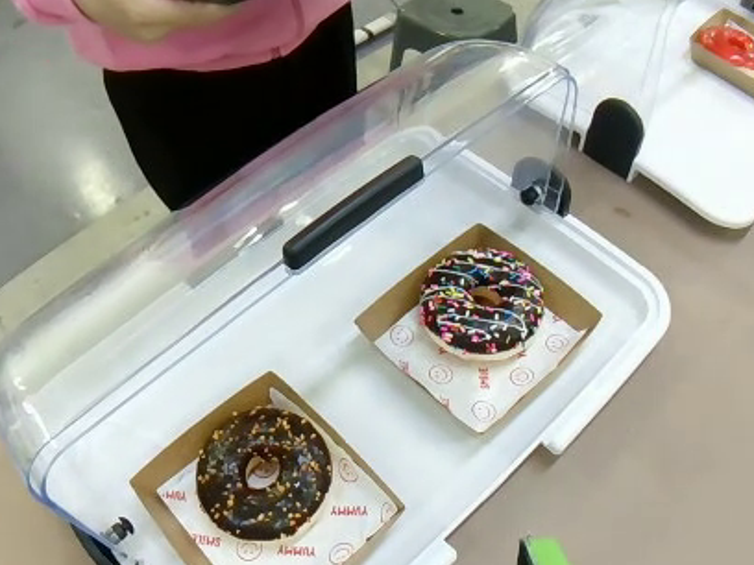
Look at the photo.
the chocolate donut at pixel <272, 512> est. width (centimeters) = 9
